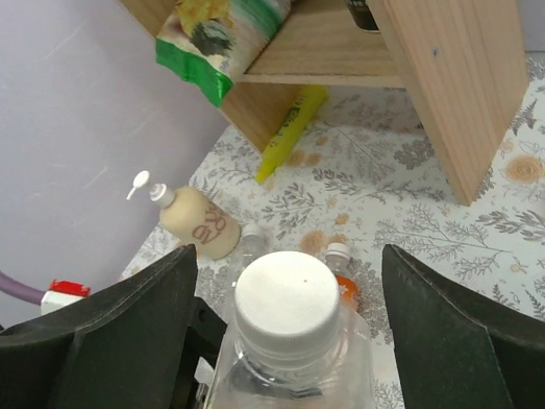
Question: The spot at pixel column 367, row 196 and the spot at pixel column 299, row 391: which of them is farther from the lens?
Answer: The spot at pixel column 367, row 196

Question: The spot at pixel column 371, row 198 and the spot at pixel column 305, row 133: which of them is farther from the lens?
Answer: The spot at pixel column 305, row 133

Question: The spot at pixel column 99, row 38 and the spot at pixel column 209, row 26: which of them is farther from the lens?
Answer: The spot at pixel column 99, row 38

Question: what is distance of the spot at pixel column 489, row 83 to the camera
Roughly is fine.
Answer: 441mm

